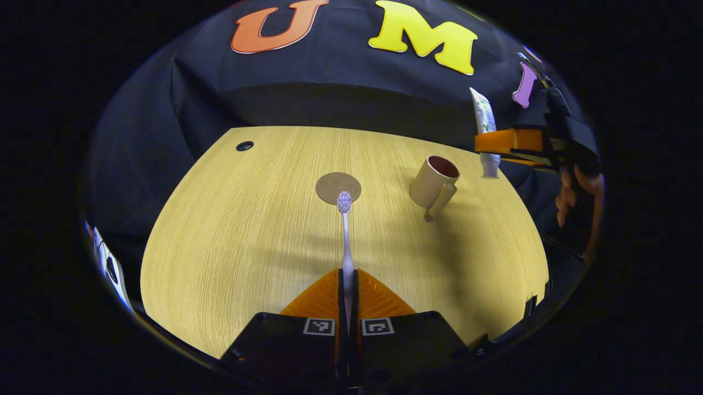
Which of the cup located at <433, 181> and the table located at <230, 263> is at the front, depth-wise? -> The table, I think.
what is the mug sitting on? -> the wooden table
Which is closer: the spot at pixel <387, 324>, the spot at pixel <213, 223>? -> The spot at pixel <387, 324> is closest.
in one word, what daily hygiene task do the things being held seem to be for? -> toothbrushing
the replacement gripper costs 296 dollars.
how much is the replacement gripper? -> 296 dollars
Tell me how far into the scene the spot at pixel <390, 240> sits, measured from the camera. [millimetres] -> I'd say 281 millimetres.
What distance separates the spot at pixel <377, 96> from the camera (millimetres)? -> Approximately 464 millimetres.
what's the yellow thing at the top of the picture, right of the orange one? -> it's a big yellow letter m.
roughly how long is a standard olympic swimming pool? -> 50 metres
